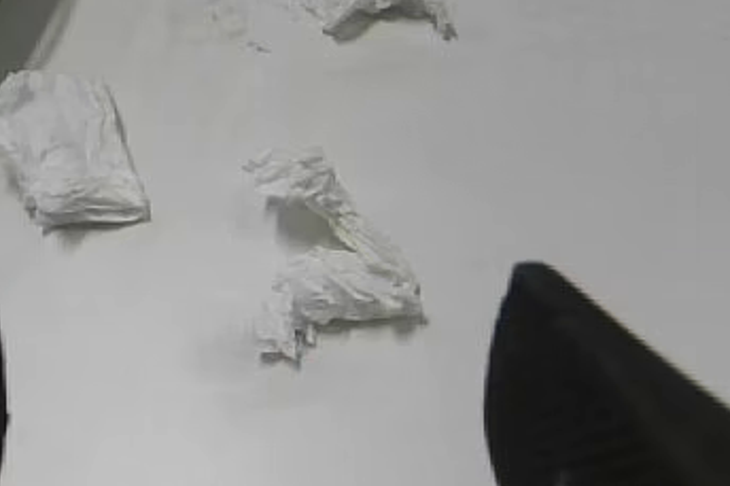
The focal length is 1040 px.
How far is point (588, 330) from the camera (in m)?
0.100
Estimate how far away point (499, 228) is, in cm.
38.9
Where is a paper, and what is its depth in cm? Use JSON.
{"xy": [54, 128], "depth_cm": 42.2}
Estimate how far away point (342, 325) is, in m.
0.369
